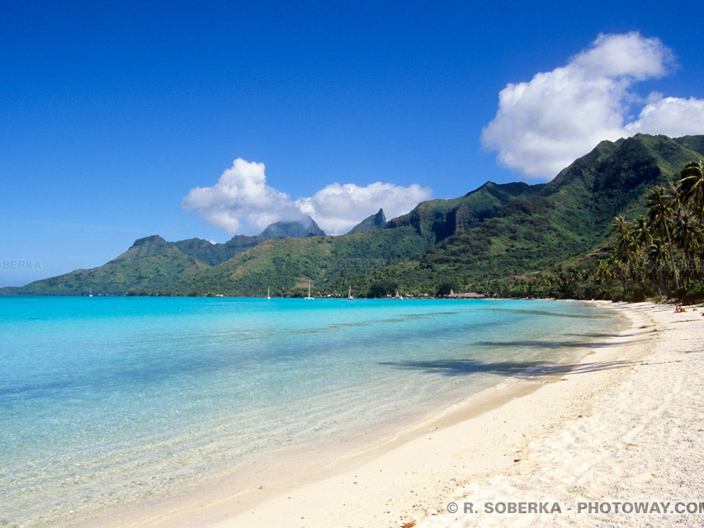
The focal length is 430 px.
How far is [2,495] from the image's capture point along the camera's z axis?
691 cm

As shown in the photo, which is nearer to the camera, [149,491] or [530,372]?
[149,491]

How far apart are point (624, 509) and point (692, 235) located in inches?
2886

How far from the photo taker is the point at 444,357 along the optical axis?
903 inches

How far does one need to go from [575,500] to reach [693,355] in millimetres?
14963

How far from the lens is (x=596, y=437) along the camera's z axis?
7800 millimetres

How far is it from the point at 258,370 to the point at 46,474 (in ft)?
38.5

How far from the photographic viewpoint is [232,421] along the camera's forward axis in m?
11.1

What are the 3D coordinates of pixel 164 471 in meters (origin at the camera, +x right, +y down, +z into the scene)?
(-3.41, 3.78, 7.82)

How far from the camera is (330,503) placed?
607 cm

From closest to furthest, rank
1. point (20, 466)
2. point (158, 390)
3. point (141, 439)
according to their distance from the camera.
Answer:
point (20, 466)
point (141, 439)
point (158, 390)

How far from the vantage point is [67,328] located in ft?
155

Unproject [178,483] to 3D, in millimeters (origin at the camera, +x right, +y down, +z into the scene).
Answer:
(-2939, 3730, 7279)

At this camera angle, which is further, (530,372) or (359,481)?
(530,372)

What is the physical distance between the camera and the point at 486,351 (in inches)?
983

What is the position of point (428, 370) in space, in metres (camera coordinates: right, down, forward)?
(3.29, 4.62, 18.76)

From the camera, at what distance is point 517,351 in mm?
24586

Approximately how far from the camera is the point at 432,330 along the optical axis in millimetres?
42464

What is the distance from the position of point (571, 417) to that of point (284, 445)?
6.23 m

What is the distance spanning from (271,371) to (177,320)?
47.0m

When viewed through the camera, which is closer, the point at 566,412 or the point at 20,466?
the point at 20,466

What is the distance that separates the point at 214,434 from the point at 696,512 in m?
8.81

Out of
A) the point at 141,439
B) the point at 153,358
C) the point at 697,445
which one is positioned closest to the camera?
the point at 697,445
